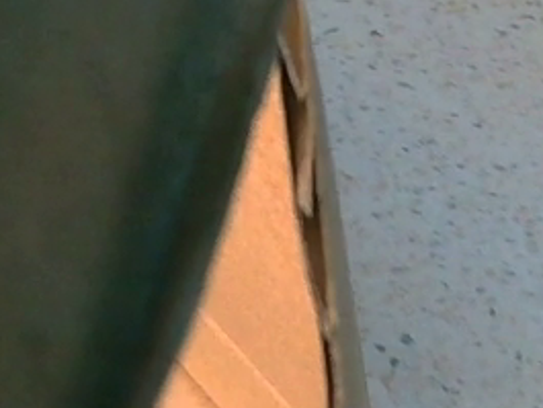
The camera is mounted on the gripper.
Query: Does point x=421, y=136 fall at a range of less than 20 inches from the camera? (Y/N)
Result: Y.
Query: What's farther from the viewpoint: point x=503, y=329 or point x=490, y=126?
Result: Point x=490, y=126.
Query: Estimate the camera's range to point x=449, y=89.
Result: 12.1 inches.
Query: Which is further off, point x=414, y=253 or point x=517, y=27?
Result: Point x=517, y=27.
Query: How far would I have to move to get from point x=503, y=329 to point x=421, y=136 in a straight line?
Result: 3.2 inches.
Query: Any idea how far point x=490, y=126 is from point x=517, y=27?
Result: 2.0 inches.
